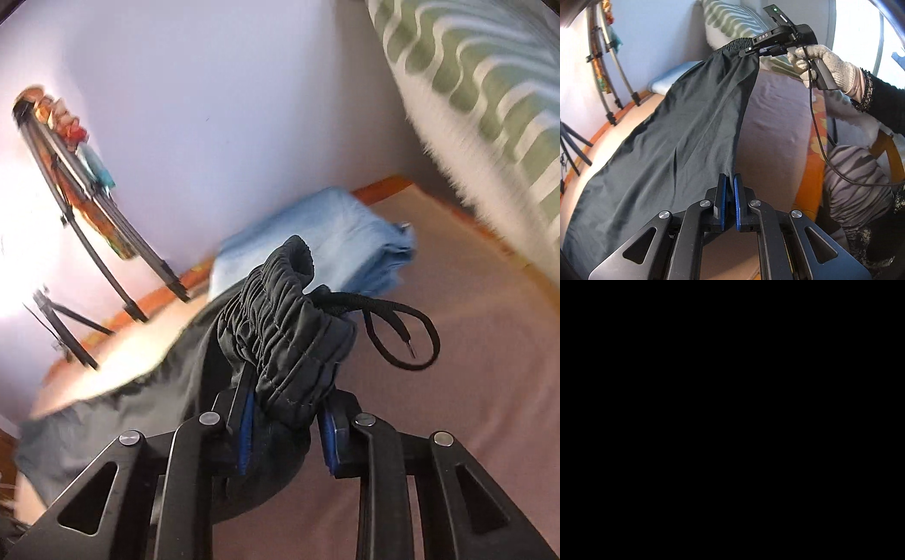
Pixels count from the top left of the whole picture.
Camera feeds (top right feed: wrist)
The straight-line distance between the dark pants @ (681, 138) and the bed @ (776, 112) is 21.6 centimeters.
Along the camera's viewing axis, the spot at (658, 118) is 25.2 centimeters out.
Seen from the camera, the spot at (639, 116) lies further off than the dark pants @ (681, 138) by about 9.7 centimeters.
The range offset of the bed @ (776, 112) beyond the spot at (722, 227) is 22.8 centimeters.
Depth comparison of the spot at (639, 233) and the spot at (636, 95): the farther is the spot at (636, 95).
In camera coordinates, the spot at (832, 88) has a depth of 15.9 centimeters.
The spot at (689, 52) has a depth from the camera of 53.4 centimeters.
